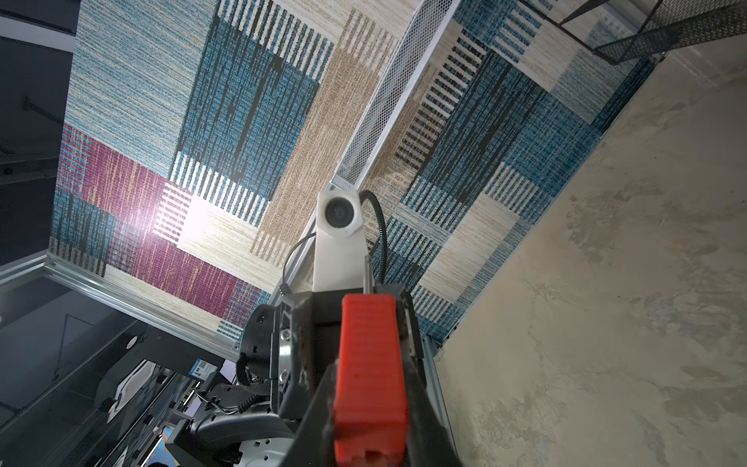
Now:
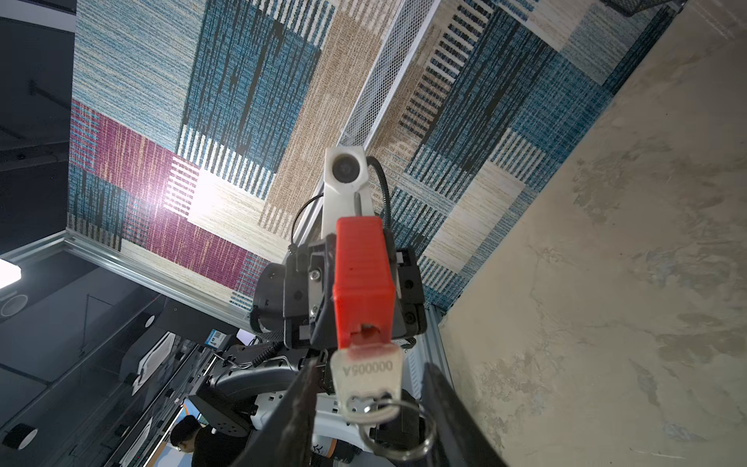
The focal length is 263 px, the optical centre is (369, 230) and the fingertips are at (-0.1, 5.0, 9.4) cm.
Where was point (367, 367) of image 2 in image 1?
out of view
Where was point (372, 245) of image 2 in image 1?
[382, 339]
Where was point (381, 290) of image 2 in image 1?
[393, 414]
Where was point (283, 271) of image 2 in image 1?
[272, 315]
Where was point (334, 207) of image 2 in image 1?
[326, 250]
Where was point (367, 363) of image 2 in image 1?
out of view
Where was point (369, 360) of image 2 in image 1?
out of view
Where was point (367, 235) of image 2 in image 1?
[377, 323]
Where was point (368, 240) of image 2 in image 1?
[378, 331]
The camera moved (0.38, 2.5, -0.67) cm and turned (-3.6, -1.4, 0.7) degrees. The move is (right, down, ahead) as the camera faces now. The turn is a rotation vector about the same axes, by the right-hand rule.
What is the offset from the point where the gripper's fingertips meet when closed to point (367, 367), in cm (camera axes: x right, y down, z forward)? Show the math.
In image 1: out of view, so can't triangulate
Estimated depth ≈ 8.6 cm
Right of the camera ≈ -0.1 cm
Down from the camera ≈ 4.2 cm
Offset = (right, down, depth) - fingertips = (-0.1, 4.2, 8.6) - (-0.1, 5.0, 9.4) = (0.0, -0.8, -0.8) cm
Is that point where the fingertips would close? maybe
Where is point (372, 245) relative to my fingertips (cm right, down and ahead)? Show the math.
In image 1: (382, 339)
Lens distortion: small
With the camera's turn undone = (382, 339) rotated by (3.6, 1.4, -0.7) degrees = (389, 320)
Disparity in y = 320 - 245 = 75 px
Pixels from centre = 320 - 230 = 90 px
Depth = (focal length × move down - pixels from centre × move ahead) / disparity = (263 × 2.5 - 90 × (-0.67)) / 75 = (657.5 - (-60.3)) / 75 = 717.8 / 75 = 9.6 cm
Right of the camera = (x - centre x) × depth / focal length = (372 - 369) × 9.6 / 263 = 0.1 cm
Down from the camera = (y - centre y) × depth / focal length = (245 - 230) × 9.6 / 263 = 0.5 cm
Offset = (right, down, depth) - fingertips = (0.1, 0.5, 9.6) - (-0.1, 5.0, 9.4) = (0.2, -4.5, 0.2) cm
Is that point where the fingertips would close? no
